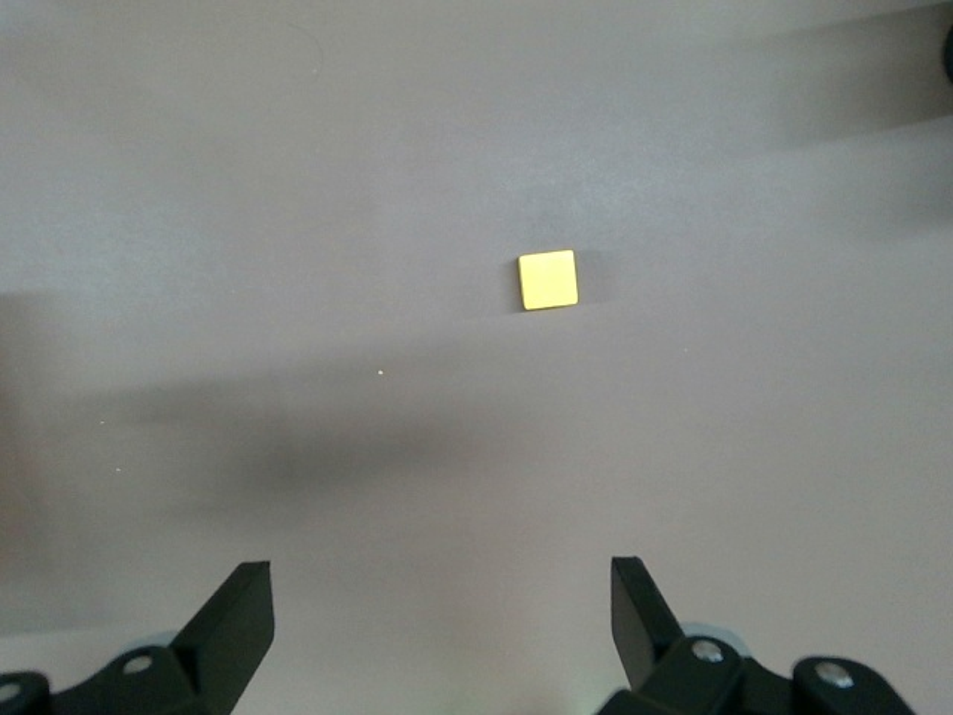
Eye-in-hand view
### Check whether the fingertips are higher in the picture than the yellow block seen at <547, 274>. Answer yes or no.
no

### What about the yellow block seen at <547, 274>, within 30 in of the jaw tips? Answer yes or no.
yes

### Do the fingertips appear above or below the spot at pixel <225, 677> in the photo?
above

